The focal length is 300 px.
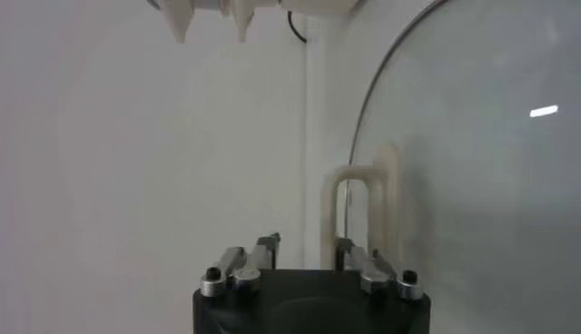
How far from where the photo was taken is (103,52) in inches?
22.04

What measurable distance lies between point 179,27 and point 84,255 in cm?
47.5

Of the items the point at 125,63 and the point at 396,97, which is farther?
the point at 125,63

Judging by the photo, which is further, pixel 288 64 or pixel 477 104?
pixel 288 64

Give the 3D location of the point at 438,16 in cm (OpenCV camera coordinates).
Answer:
(9.8, -10.2, 19.9)

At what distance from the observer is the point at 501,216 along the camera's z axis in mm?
150

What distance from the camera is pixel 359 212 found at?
0.33 metres

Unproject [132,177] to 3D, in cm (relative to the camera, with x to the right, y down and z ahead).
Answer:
(-29.7, 1.7, 55.2)

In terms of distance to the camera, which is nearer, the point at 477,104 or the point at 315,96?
the point at 477,104

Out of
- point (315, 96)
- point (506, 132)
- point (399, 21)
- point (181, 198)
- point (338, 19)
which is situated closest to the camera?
point (506, 132)

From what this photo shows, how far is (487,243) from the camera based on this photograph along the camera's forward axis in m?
0.16

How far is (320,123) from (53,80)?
0.50 m

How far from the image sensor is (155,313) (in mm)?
544

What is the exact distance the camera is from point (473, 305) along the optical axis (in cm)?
16.7

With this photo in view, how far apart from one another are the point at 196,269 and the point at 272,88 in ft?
1.24

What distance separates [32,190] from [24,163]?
1.94 inches

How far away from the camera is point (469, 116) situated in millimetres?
171

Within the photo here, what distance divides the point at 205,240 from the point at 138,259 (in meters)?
0.12

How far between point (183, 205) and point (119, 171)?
0.13 meters

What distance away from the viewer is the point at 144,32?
0.57 meters

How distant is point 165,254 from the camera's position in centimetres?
55.2

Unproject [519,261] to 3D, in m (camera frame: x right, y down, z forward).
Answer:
(0.108, 0.044, 0.140)

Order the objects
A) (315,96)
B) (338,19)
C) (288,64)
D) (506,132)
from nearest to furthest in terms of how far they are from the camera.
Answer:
(506,132), (338,19), (315,96), (288,64)
